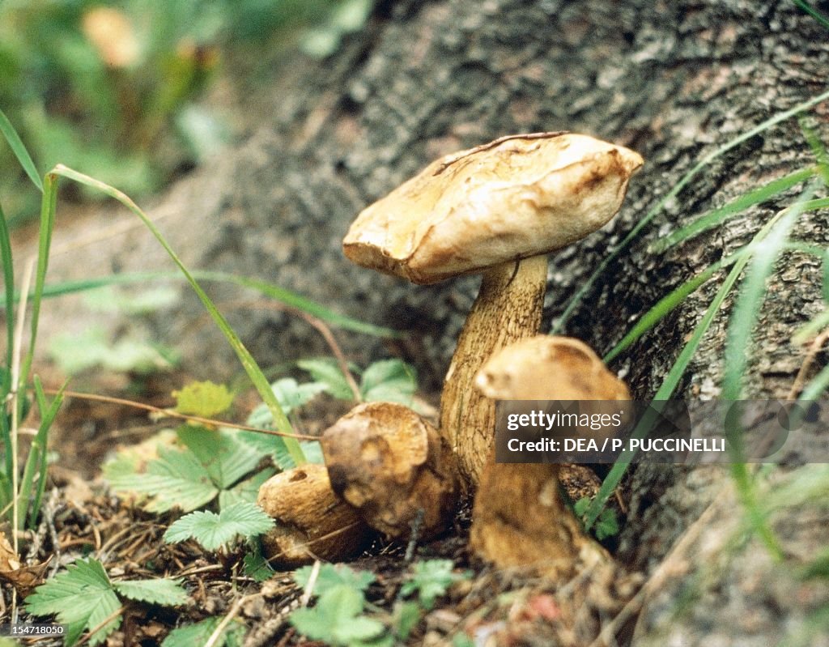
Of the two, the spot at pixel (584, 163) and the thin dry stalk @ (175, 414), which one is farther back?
thin dry stalk @ (175, 414)
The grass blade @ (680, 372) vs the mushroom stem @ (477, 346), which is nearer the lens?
grass blade
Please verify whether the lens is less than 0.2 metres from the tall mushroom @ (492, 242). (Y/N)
N.
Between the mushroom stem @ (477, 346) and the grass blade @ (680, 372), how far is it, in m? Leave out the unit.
0.072
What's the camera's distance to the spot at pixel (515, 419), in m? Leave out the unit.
0.278
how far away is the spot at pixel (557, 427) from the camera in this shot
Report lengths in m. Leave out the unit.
0.275
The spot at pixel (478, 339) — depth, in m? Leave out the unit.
0.331
